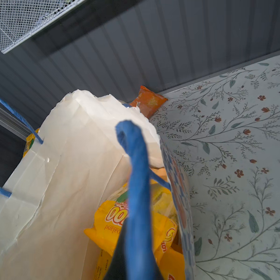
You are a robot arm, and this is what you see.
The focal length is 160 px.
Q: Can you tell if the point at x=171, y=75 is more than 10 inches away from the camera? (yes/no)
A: yes
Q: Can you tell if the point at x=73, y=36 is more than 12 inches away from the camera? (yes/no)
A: yes
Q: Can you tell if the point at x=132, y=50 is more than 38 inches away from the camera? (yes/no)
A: no
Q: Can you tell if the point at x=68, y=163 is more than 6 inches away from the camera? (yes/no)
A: yes
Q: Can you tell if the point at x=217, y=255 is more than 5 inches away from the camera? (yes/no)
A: yes
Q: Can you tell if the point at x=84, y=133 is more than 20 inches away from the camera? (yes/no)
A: no
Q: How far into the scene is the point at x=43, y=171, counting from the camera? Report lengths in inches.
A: 10 inches
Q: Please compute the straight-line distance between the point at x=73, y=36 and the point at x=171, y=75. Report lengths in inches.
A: 14 inches
